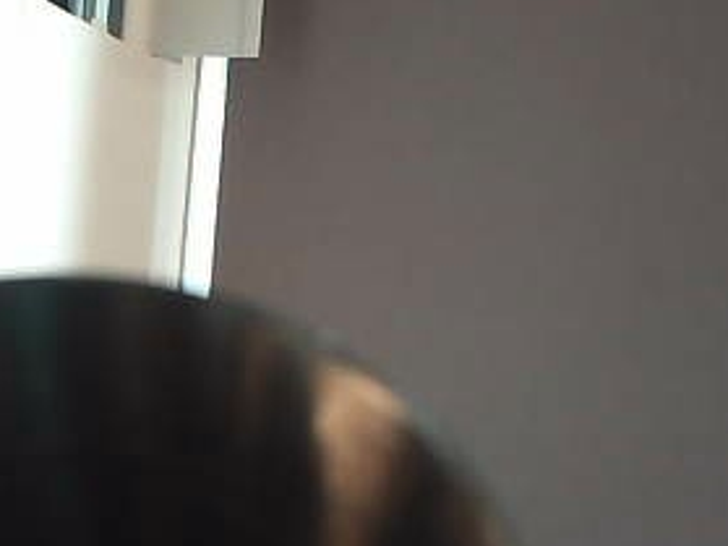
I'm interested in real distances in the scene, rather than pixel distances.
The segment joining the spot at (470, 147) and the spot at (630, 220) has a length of 74 mm.
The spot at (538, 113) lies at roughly 517 mm from the camera.
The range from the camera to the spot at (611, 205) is 504 mm.
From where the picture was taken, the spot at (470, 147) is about 524 mm away.
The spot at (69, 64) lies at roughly 495 mm from the camera.
